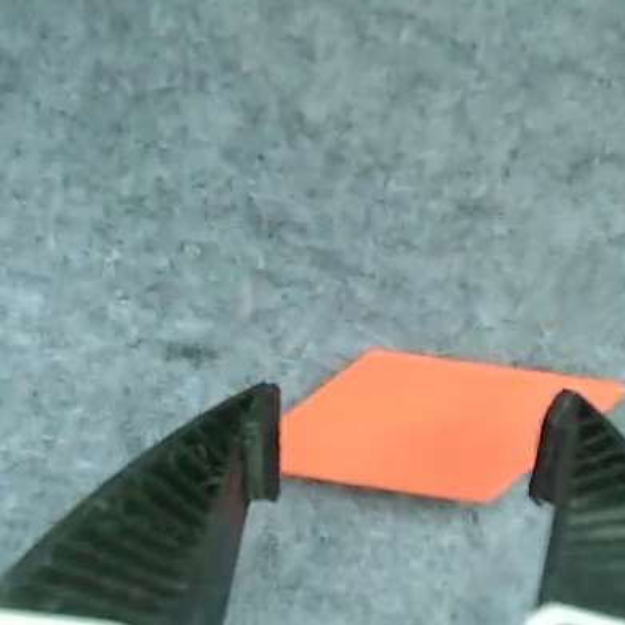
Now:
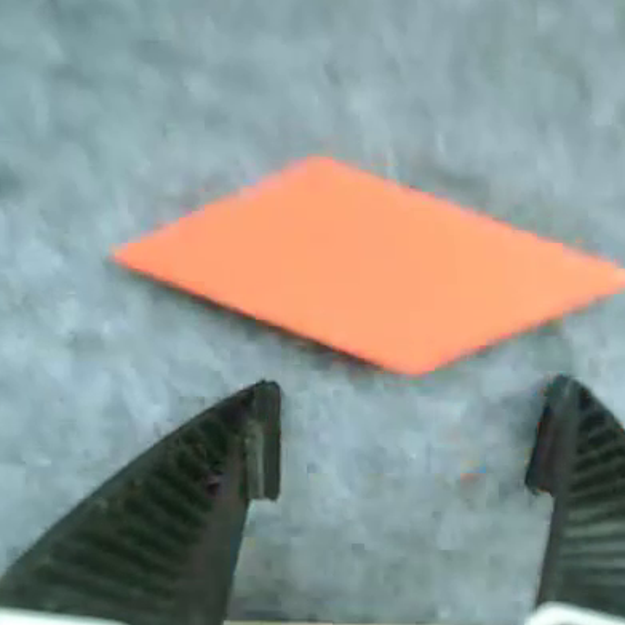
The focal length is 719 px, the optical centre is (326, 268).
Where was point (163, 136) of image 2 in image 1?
[333, 326]
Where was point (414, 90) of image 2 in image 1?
[532, 306]
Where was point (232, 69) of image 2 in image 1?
[391, 279]
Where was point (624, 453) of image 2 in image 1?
on the gripper
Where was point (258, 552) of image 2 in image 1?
out of view
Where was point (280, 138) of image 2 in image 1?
[424, 334]
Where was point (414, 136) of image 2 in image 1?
[531, 342]
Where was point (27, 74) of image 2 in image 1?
[233, 271]
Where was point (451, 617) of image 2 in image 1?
out of view
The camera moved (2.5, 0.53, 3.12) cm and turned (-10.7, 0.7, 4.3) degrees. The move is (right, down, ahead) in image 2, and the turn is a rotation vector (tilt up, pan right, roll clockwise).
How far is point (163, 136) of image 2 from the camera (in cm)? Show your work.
In image 1: (333, 326)
Lens distortion: small
With the camera's turn undone = (333, 326) rotated by (10.7, -0.7, -4.3) degrees = (323, 191)
Parallax in x = 323 - 163 = 160 px
Pixels from centre = 323 - 326 = -3 px
Depth = (focal length * move right - pixels from centre * move ahead) / parallax = (719 * 2.5 - (-3) * 3.12) / 160 = (1797.5 - (-9.36)) / 160 = 1806.86 / 160 = 11.3 cm
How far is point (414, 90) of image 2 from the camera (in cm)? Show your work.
In image 1: (532, 306)
Lens distortion: small
With the camera's turn undone = (532, 306) rotated by (10.7, -0.7, -4.3) degrees = (522, 156)
Parallax in x = 522 - 414 = 108 px
Pixels from centre = 522 - 326 = 196 px
Depth = (focal length * move right - pixels from centre * move ahead) / parallax = (719 * 2.5 - 196 * 3.12) / 108 = (1797.5 - 611.52) / 108 = 1185.98 / 108 = 11.0 cm
